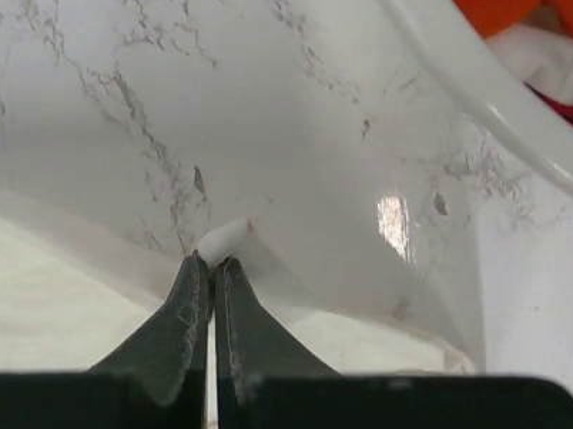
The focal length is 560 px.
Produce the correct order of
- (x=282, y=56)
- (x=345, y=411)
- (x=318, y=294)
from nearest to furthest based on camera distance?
(x=345, y=411)
(x=282, y=56)
(x=318, y=294)

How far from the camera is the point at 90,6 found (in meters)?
0.289

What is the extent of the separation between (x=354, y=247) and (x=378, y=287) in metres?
0.025

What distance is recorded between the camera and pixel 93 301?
317 mm

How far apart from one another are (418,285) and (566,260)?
0.240ft

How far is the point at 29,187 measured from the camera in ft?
1.016

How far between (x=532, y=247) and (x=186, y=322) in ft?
0.803

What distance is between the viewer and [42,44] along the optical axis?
0.294 meters

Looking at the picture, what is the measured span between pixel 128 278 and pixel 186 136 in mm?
89

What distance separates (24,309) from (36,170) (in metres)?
0.085

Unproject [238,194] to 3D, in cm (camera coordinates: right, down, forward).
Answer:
(-2.6, -1.1, 30.2)

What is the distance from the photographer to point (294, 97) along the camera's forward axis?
291mm

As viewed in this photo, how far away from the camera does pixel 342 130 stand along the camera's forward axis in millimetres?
293

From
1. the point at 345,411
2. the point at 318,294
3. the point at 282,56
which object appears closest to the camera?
the point at 345,411

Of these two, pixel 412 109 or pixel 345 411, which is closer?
pixel 345 411

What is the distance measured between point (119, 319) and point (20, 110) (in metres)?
0.134

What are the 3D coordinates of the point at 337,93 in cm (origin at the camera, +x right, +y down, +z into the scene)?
(2.6, -6.2, 29.0)

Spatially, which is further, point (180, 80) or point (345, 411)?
point (180, 80)

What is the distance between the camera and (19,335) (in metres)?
0.322

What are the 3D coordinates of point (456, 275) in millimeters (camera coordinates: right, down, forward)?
(88, 32, 303)

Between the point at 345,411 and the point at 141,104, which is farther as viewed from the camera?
the point at 141,104

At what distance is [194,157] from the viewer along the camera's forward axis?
30.0 cm

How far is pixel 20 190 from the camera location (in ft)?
1.018
